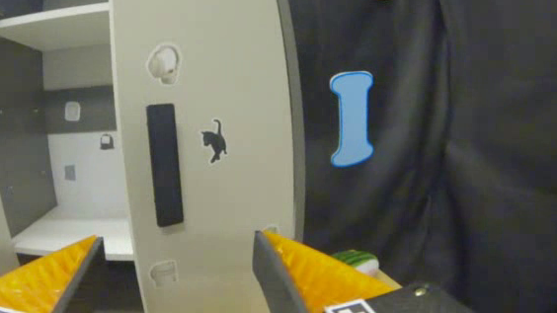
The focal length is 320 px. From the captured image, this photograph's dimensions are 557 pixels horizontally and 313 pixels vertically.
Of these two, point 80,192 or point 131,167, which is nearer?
point 131,167

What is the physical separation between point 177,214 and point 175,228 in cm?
2.5

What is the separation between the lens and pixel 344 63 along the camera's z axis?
904 mm

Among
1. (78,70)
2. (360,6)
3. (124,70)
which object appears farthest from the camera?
(360,6)

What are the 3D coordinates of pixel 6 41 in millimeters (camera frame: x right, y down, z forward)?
(-494, -233, 389)

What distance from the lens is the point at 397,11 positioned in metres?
0.943

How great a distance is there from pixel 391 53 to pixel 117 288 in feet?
3.602

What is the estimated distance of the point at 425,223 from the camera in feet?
3.768

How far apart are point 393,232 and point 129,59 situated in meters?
1.109

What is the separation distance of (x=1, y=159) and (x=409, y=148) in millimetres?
1134

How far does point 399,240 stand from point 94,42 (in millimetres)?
1234

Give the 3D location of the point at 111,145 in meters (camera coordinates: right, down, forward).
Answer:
(-0.386, -0.021, 0.664)

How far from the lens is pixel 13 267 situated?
38.6 cm

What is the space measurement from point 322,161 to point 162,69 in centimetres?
69.5

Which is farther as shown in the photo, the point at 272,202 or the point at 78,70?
the point at 78,70

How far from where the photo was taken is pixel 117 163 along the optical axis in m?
0.678

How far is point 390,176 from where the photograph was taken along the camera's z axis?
1046mm

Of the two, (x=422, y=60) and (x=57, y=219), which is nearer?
(x=57, y=219)

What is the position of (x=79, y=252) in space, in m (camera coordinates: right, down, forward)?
(-0.086, 0.055, 0.120)

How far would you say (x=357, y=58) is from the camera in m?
0.915

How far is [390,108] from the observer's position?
997mm

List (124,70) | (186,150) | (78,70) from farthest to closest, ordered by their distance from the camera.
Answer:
(78,70), (186,150), (124,70)

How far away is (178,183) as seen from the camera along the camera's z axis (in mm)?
348
